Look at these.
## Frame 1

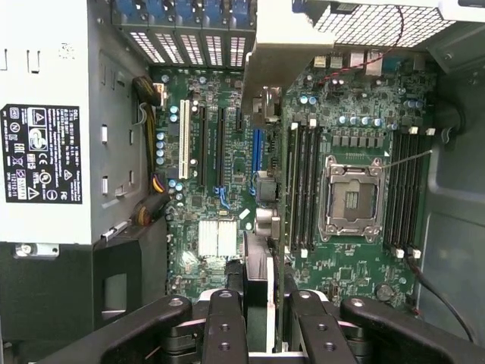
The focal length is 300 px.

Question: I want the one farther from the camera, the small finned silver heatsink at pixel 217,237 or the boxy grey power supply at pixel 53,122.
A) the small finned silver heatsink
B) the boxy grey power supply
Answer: A

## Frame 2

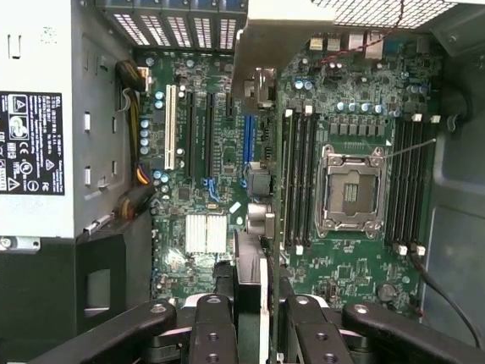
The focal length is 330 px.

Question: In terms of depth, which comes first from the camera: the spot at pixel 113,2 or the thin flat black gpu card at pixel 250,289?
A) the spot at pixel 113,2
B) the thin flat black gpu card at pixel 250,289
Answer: B

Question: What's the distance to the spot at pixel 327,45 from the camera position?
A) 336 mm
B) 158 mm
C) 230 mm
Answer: A

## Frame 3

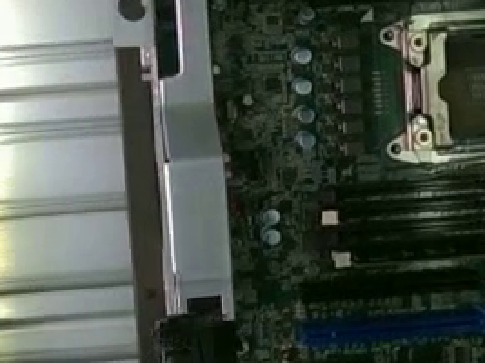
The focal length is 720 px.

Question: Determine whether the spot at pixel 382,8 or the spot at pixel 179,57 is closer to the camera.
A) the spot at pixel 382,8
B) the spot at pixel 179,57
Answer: B

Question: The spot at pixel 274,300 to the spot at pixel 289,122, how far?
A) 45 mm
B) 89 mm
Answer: B

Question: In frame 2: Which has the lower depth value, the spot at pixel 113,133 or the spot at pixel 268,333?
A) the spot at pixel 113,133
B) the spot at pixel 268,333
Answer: B

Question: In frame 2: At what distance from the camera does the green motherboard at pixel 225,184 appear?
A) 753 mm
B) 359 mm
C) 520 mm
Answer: B

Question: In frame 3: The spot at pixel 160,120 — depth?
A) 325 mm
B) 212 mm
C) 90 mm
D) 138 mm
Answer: B

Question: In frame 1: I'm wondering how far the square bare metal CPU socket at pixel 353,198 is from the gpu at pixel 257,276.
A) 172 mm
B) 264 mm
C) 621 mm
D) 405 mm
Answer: B

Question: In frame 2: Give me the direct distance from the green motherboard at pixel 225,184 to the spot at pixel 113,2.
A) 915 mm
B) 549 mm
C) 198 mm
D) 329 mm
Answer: C

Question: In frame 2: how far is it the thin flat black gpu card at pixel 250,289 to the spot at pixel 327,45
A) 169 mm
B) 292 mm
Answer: B

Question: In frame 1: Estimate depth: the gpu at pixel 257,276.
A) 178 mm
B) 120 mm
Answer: B

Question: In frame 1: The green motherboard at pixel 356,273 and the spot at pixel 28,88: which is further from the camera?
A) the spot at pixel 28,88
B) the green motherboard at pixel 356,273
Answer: B

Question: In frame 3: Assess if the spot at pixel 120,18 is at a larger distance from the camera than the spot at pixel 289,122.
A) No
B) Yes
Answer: A

